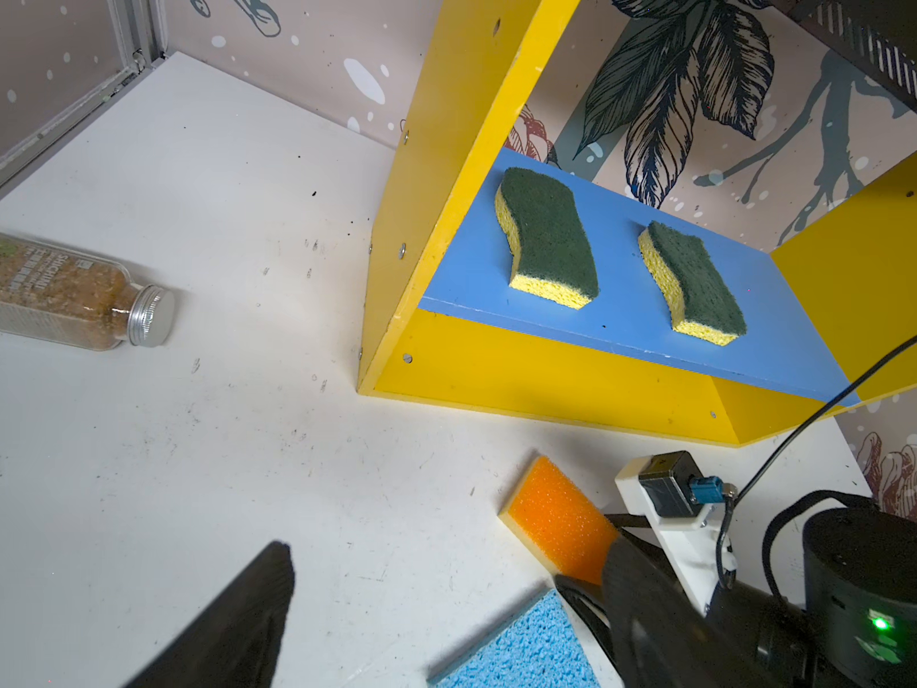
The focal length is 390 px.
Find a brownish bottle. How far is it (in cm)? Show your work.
Pixel: (47, 288)
Edge pixels: (38, 339), (59, 246)
Size in pixels = √((59 − 38)² + (339 − 246)²) = 95 px
Real size ≈ 6.1 cm
Distance from the camera = focal length × real size / size in pixels = 390 × 6.1 / 95 = 25.0 cm
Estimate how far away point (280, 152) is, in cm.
46.5
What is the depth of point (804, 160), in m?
0.57
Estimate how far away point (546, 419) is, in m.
0.41
